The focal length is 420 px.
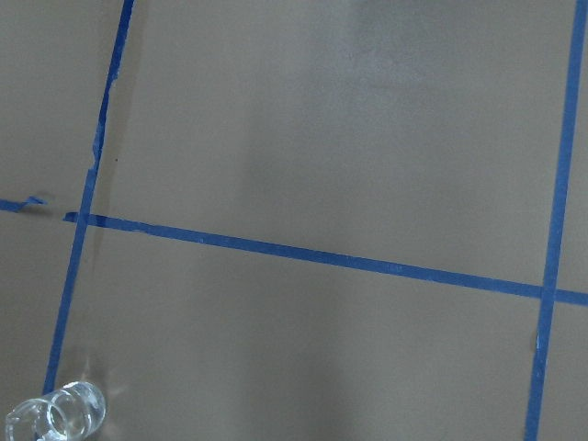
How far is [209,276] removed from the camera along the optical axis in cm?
36.9

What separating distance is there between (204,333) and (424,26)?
1.078ft

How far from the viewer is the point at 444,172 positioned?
1.174 ft

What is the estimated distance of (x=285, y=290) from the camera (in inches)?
14.25

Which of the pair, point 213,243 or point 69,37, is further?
point 69,37

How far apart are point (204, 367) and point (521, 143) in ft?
1.07

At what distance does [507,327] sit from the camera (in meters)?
0.34

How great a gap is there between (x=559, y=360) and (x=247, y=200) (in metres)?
0.28

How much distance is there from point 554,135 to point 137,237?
0.37 meters

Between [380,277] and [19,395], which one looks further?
[19,395]

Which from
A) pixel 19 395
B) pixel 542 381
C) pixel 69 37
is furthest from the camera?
pixel 69 37

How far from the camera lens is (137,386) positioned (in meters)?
0.37

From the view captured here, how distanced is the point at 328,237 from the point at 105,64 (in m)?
0.26

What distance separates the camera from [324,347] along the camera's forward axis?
35.5cm

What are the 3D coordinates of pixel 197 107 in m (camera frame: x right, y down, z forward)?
(-0.089, -0.101, 0.384)

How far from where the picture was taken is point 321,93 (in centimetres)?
37.4

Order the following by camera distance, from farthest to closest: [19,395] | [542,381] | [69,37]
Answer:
[69,37] → [19,395] → [542,381]

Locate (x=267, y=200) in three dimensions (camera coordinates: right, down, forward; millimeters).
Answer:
(-24, -16, 370)

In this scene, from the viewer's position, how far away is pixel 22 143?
1.304ft

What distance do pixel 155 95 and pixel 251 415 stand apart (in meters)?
0.29

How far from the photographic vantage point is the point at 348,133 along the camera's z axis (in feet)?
1.21

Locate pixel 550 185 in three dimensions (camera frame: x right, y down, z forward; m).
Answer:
(0.210, -0.028, 0.348)

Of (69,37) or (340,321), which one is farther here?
(69,37)
